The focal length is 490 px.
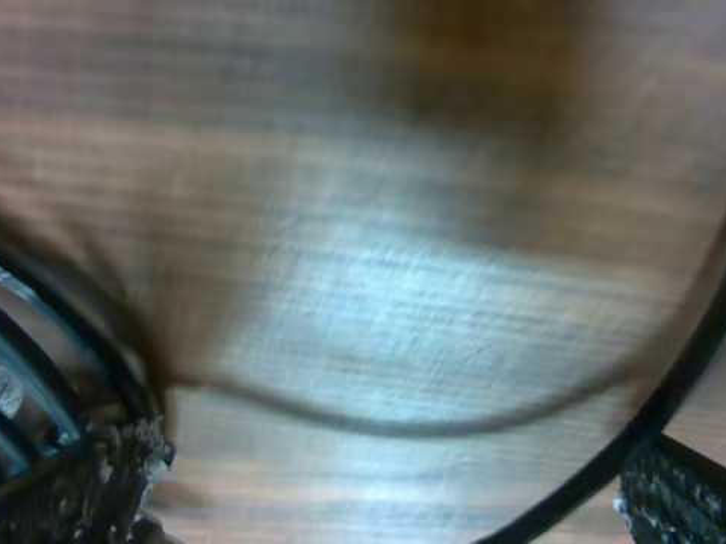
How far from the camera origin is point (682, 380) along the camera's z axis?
0.297ft

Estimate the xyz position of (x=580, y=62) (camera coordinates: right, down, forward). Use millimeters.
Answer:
(29, -28, 63)

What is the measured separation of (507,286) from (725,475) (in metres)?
0.043

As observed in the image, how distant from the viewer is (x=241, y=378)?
107 millimetres

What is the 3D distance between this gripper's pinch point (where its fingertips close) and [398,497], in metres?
0.038

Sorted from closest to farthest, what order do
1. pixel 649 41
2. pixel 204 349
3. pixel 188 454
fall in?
1. pixel 649 41
2. pixel 204 349
3. pixel 188 454

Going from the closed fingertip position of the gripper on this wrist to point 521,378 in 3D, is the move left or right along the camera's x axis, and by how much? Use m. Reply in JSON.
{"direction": "right", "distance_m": 0.026}

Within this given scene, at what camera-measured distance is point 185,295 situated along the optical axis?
0.312 ft

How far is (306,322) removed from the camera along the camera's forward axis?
95 millimetres

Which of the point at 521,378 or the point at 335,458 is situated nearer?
the point at 521,378

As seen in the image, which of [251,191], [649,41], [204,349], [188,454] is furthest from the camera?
[188,454]

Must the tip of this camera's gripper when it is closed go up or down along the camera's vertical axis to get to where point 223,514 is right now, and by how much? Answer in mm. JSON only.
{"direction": "down", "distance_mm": 34}

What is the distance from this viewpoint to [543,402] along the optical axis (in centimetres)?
9.9

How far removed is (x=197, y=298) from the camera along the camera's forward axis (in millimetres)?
95

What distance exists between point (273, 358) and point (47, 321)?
0.046m

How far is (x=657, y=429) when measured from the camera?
0.098m

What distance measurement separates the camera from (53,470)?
0.246ft

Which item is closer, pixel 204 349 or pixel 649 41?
pixel 649 41

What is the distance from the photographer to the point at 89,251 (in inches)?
3.63

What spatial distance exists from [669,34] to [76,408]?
12.3 cm

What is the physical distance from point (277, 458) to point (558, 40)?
10.7cm

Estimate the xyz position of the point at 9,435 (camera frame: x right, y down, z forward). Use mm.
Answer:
(-74, 35, 107)

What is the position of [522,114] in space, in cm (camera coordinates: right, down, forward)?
(2.2, -2.2, 6.7)

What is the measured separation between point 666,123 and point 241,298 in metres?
0.075

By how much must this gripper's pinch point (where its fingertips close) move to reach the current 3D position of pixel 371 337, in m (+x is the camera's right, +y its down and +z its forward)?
(-0.003, -0.022, 0.000)

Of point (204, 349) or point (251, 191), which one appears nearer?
point (251, 191)

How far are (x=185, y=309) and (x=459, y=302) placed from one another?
53 millimetres
